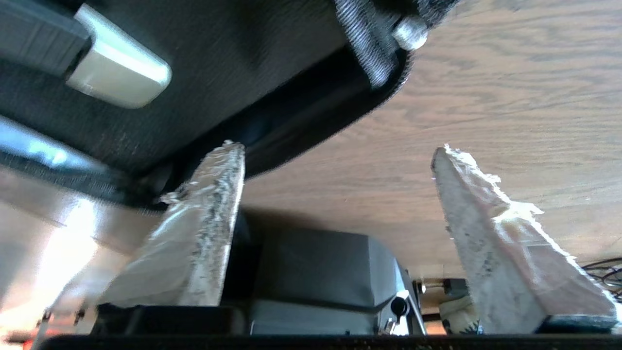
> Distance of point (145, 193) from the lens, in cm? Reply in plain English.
The range from the camera to point (145, 193) is 21.1cm.
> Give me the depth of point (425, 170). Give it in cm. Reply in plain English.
The range from the camera to point (425, 170) is 41.2cm.
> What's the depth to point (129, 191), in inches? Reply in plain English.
From the viewpoint of this photo, point (129, 191) is 8.2in away.
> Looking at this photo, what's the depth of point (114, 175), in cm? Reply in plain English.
In camera coordinates, point (114, 175) has a depth of 20.3cm.
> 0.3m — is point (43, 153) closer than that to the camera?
Yep.
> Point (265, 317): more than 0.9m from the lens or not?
Nope.
